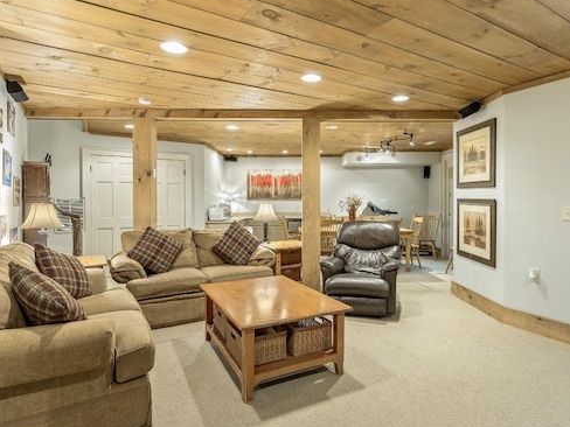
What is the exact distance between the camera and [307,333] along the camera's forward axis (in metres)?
2.41

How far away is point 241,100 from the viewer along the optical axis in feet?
12.5

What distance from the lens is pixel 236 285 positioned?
3.08 metres

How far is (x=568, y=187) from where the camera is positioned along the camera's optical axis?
2.90 meters

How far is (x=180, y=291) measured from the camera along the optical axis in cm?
356

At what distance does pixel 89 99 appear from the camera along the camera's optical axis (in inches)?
149

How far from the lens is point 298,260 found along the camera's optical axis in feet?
15.4

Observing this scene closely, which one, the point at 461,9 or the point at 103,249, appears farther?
the point at 103,249

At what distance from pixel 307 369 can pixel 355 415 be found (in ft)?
1.88

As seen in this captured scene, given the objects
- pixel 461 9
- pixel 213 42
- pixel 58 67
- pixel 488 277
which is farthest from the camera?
pixel 488 277

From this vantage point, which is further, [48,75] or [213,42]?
[48,75]

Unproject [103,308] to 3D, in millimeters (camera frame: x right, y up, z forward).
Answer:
(-1269, -667, 2560)

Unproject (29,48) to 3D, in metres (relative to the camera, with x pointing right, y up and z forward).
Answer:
(-1.78, 1.16, 2.58)

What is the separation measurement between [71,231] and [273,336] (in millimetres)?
4071

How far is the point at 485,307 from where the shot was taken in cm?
367

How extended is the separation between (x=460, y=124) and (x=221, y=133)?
3.47 metres

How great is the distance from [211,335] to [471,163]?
324 centimetres

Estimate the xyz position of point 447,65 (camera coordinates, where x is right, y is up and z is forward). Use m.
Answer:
(1.28, 1.16, 2.76)

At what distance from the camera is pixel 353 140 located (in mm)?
6398

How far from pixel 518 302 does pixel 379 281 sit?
4.19 feet

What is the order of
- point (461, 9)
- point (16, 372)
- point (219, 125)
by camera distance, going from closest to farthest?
point (16, 372)
point (461, 9)
point (219, 125)

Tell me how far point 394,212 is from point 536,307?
16.2 ft

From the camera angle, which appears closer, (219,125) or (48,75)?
(48,75)
